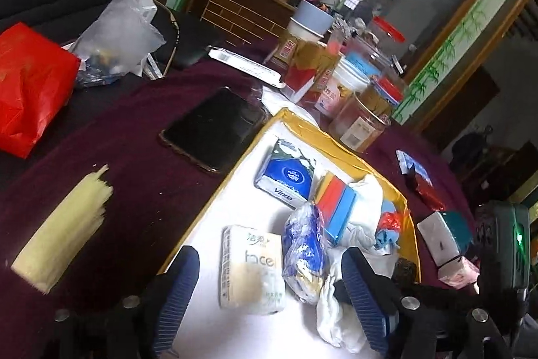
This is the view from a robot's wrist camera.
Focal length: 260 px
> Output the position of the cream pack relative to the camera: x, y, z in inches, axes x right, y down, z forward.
(-0.5, 2.5, 7.0)
